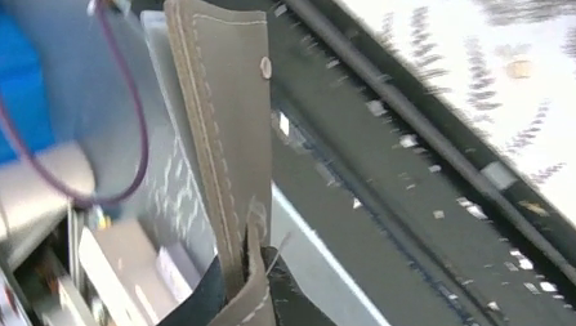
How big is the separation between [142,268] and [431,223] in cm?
40.1

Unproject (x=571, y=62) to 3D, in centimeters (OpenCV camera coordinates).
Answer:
(11.3, -4.0, 23.2)

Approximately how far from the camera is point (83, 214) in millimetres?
789

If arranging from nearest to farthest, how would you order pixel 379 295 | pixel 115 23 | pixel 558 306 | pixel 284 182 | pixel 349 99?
pixel 558 306 < pixel 349 99 < pixel 379 295 < pixel 284 182 < pixel 115 23

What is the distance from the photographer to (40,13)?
0.661 metres

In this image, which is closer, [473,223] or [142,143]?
[473,223]

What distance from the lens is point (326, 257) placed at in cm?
39.8

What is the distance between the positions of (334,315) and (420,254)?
114mm

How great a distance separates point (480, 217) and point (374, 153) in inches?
2.77

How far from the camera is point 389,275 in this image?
0.355 metres

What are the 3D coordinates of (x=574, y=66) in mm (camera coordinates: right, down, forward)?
(114, -39, 232)

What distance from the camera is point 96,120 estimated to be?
0.648m

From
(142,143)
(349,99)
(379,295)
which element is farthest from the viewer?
(142,143)

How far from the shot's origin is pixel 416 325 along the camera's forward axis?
0.352m

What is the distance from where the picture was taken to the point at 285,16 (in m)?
0.346

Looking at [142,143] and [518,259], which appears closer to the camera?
[518,259]

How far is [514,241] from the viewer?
283 mm

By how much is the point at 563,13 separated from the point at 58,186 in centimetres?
59.5

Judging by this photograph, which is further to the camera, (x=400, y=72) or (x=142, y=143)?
(x=142, y=143)

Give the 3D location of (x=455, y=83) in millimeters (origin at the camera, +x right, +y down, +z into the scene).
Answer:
(80, -38, 274)

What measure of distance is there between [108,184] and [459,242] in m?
0.509

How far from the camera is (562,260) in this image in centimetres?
27.1

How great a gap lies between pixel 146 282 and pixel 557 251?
0.458 meters
